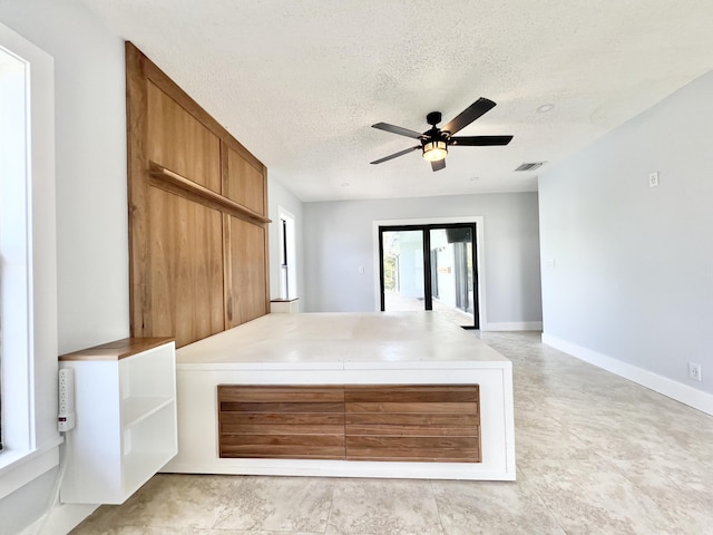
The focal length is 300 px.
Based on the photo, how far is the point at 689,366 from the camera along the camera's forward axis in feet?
8.02

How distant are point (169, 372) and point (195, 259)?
104 cm

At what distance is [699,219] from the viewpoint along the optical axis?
92.0 inches

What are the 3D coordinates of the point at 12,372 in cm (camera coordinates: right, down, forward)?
(-135, 41, 119)

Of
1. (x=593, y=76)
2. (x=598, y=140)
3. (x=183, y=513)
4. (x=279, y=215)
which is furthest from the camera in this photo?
(x=279, y=215)

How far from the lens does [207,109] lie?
2480 mm

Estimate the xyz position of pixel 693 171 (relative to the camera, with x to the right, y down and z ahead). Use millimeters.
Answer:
(2629, -752, 2369)

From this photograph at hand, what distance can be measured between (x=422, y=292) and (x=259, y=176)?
3.68m

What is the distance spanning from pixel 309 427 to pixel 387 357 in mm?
576

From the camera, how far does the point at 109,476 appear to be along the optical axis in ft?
4.17

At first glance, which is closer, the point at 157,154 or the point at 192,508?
the point at 192,508

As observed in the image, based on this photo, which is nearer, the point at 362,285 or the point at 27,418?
the point at 27,418

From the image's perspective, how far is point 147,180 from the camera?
187 centimetres

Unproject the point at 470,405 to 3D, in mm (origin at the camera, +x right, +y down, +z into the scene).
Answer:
(604, 728, 1607)

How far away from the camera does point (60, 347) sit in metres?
1.34

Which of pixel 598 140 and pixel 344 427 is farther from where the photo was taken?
pixel 598 140

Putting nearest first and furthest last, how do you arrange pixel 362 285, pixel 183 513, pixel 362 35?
pixel 183 513, pixel 362 35, pixel 362 285

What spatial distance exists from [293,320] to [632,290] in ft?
11.2

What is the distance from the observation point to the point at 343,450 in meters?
1.66

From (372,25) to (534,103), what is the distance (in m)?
1.62

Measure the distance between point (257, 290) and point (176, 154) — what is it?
1795 mm

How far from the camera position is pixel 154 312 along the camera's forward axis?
75.0 inches

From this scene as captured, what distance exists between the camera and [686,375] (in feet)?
8.08
